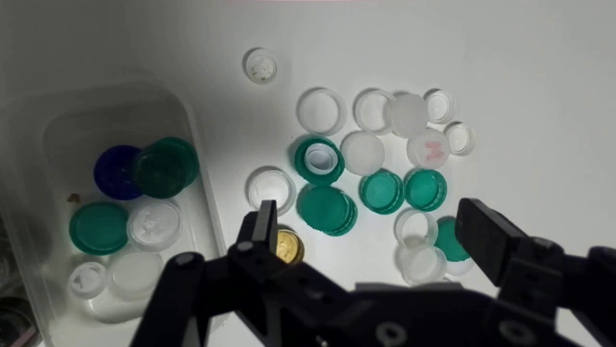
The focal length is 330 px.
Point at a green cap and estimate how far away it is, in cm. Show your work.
Pixel: (97, 227)
Edges: (98, 202), (98, 255)
Size in pixels = 255 - 202 = 53 px
True size ~ 3.9 cm
Depth = focal length * true size / size in pixels = 330 * 3.9 / 53 = 24.3 cm
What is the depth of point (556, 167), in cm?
35.7
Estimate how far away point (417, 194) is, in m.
0.316
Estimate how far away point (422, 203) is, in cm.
31.7
